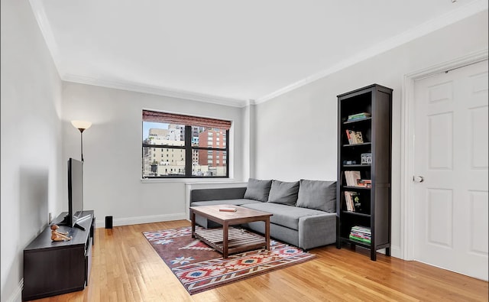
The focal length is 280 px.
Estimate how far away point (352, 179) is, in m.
3.223
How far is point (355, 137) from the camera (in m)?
3.221
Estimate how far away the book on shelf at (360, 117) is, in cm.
307.5
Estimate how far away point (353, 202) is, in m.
3.223
